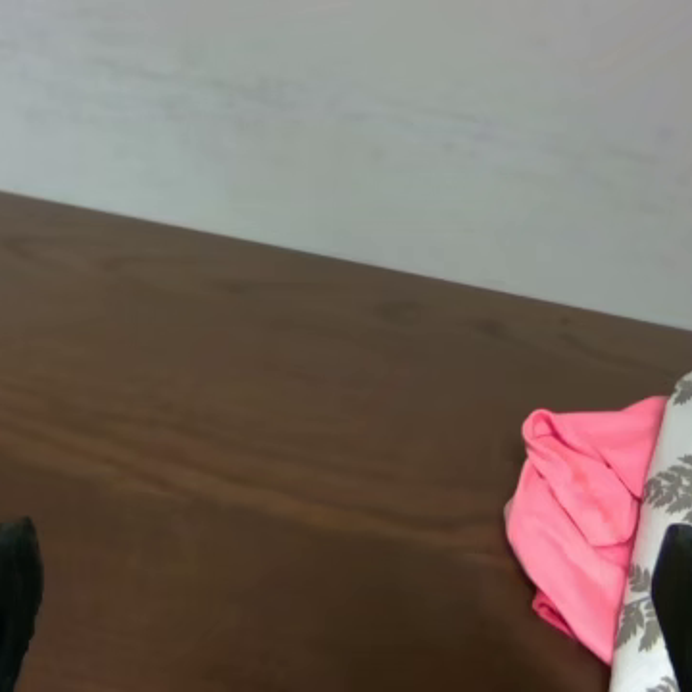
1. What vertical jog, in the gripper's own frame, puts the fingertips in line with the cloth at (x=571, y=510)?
Move 0.139 m down.
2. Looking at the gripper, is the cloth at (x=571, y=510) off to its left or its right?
Going by the photo, right.
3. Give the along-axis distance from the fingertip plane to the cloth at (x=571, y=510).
Estimated 0.183 m.
